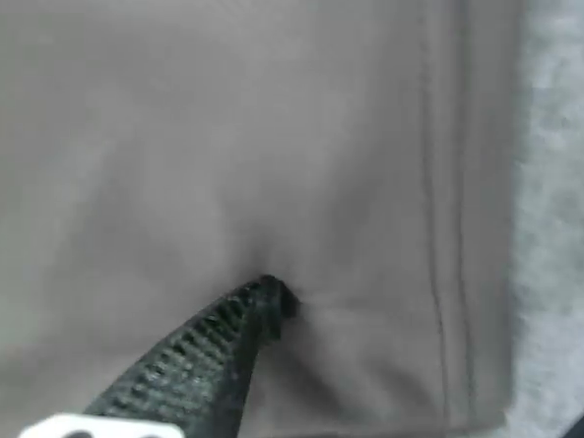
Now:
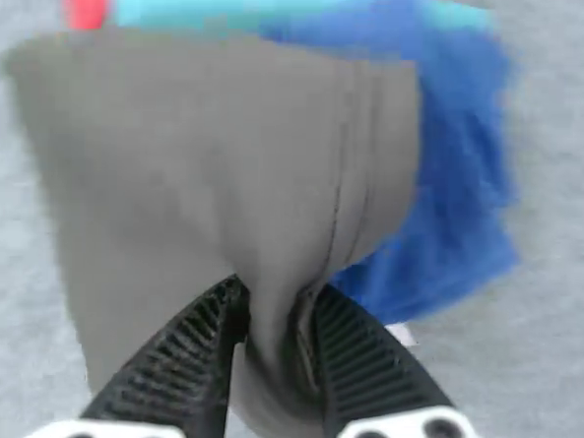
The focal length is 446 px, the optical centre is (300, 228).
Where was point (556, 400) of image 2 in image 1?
out of view
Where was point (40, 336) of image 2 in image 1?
out of view
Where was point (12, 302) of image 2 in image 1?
out of view
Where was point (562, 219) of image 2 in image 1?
out of view
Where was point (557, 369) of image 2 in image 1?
out of view
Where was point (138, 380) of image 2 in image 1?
on the gripper
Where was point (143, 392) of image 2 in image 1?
on the gripper
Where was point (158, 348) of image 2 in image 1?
on the gripper
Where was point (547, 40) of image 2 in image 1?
out of view
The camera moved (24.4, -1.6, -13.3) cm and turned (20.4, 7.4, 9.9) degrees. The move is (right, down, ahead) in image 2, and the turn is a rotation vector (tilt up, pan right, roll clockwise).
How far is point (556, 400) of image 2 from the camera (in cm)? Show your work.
In image 1: out of view, so can't triangulate
Estimated depth ≈ 28.2 cm
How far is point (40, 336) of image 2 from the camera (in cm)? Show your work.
In image 1: out of view, so can't triangulate
Estimated depth ≈ 24.3 cm
